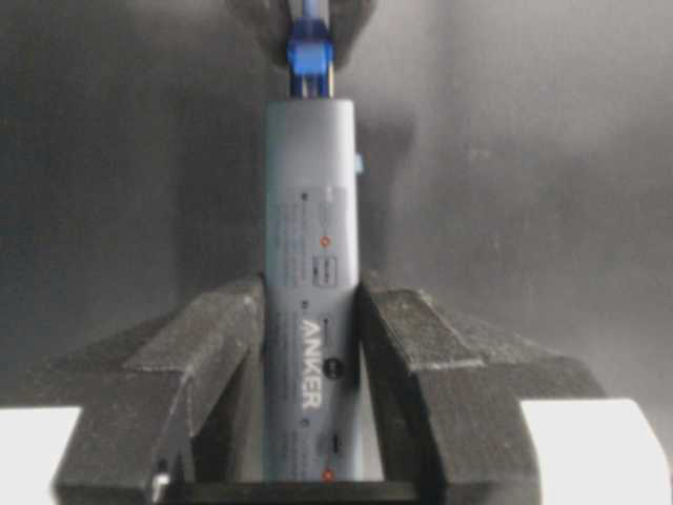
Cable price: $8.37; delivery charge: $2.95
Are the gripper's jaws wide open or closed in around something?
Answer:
They are closed in around something.
Find the depth of point (635, 154). Tell me briefly.
Answer:
Approximately 17.6 cm.
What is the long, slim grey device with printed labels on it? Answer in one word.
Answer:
Hub
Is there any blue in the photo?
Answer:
Yes, there is a blue part near the top.
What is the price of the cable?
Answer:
The cable costs $8.37.
